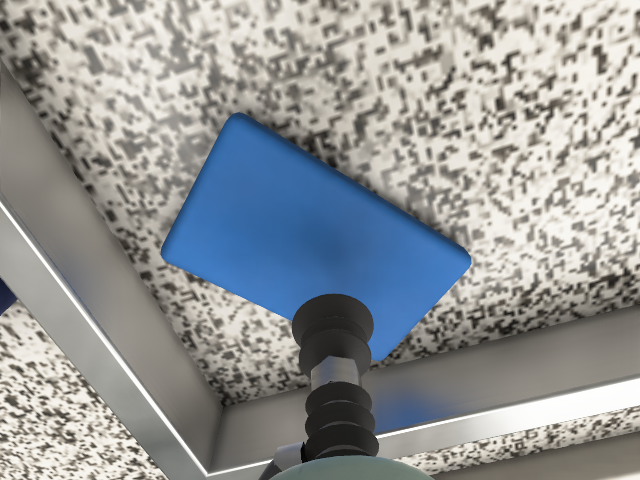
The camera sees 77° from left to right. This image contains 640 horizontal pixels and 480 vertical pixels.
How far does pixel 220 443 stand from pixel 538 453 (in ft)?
0.550

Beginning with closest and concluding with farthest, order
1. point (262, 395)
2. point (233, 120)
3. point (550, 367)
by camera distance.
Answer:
point (233, 120)
point (550, 367)
point (262, 395)

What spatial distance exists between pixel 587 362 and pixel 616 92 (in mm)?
99

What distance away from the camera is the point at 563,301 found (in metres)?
0.169

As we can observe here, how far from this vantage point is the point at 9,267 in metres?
0.118

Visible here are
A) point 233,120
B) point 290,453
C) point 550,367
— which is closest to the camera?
point 290,453

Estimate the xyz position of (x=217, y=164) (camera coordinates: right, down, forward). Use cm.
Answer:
(-3.2, -2.4, 12.6)

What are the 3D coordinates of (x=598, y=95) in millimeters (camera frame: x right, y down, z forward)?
(90, -47, 130)

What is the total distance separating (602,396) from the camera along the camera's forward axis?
149 mm

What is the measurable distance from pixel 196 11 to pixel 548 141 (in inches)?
4.74

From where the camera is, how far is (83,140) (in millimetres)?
133

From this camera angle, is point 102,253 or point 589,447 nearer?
point 102,253

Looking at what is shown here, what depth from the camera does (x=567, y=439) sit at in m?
0.212

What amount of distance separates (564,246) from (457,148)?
62 millimetres

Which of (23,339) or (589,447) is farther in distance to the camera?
(589,447)

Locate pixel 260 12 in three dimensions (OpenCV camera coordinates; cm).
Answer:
(-1.7, -6.7, 11.7)

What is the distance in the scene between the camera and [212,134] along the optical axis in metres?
0.133

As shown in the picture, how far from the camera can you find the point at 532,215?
15.0cm

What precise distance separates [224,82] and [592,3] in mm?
112

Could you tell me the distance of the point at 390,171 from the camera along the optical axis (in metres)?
0.141

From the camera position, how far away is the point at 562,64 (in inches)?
4.95

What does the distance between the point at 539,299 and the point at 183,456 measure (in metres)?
0.159
